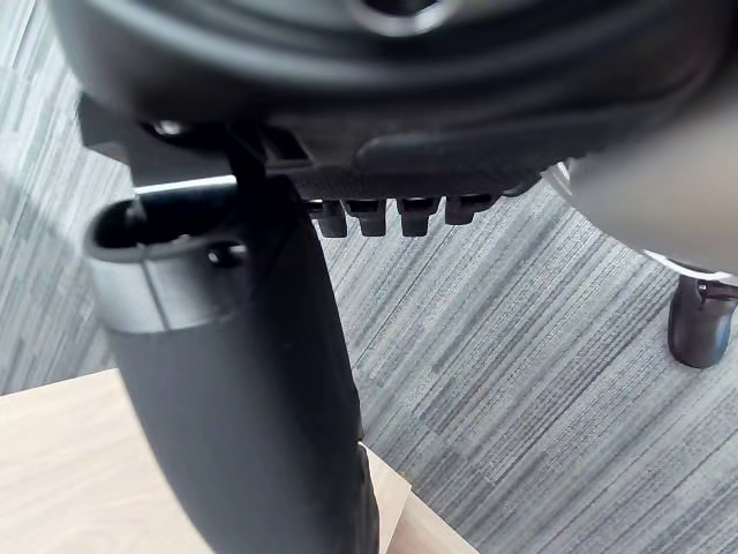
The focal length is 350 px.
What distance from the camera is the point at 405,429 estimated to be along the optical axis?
0.63 metres

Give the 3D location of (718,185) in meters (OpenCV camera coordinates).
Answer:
(0.065, -0.018, 0.065)

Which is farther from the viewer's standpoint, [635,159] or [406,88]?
[635,159]

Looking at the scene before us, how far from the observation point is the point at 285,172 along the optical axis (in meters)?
0.06

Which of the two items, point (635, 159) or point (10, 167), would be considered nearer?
point (635, 159)

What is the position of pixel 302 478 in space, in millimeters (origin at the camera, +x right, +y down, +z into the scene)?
(-13, 34, 61)

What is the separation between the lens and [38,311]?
94.0 centimetres

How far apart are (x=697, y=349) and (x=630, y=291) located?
0.357 feet

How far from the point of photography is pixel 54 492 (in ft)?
1.04

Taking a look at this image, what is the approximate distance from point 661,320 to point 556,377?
6.57 inches

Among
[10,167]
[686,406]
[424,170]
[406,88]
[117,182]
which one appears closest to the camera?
[406,88]

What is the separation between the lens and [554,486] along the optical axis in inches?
21.90

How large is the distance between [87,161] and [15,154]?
0.30 m

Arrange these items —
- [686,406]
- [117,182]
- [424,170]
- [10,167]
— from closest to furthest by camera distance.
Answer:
[424,170]
[686,406]
[117,182]
[10,167]

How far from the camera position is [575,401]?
541 mm

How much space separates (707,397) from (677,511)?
17.8 cm

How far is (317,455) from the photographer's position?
62 millimetres

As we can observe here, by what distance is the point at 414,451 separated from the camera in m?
0.63

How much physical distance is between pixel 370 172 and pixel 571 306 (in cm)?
56.4

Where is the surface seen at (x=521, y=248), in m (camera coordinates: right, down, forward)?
(0.230, -0.051, 0.554)

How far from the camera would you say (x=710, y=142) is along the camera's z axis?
0.06m

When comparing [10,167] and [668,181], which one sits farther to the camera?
[10,167]

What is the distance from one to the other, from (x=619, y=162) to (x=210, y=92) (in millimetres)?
80
